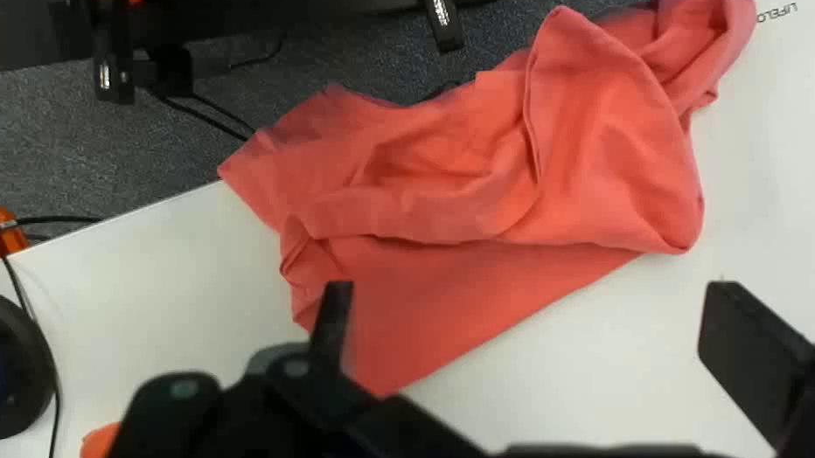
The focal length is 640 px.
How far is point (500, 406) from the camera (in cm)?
58.6
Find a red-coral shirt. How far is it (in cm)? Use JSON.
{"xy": [470, 200], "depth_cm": 45.1}
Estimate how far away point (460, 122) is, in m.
0.473
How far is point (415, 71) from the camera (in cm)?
121.8
